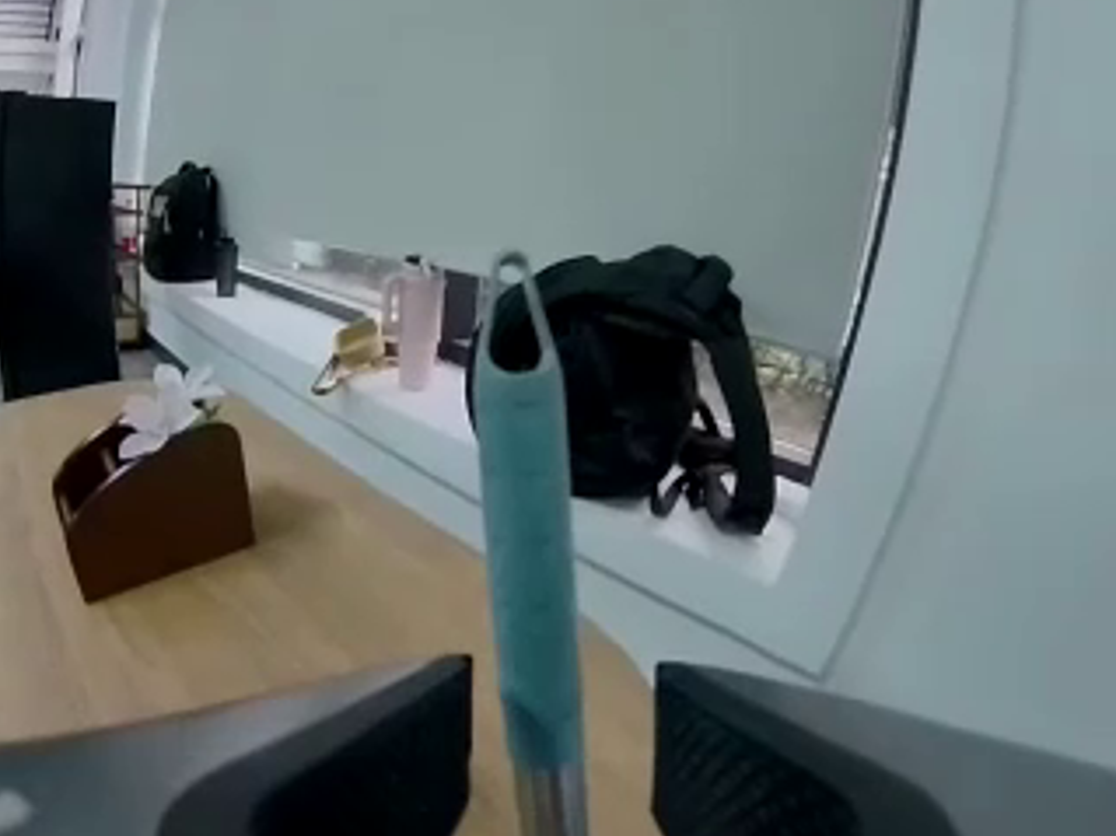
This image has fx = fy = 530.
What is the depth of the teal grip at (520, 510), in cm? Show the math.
True size ≈ 1.5 cm
Edges: (486, 513), (569, 508)
Size in pixels = sqrt((569 - 486)^2 + (513 - 508)^2) = 83 px
Distance from the camera = focal length * true size / size in pixels = 530 * 1.5 / 83 = 9.6 cm
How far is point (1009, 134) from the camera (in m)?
0.364
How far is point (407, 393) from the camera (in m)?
1.038
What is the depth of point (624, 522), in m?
0.702
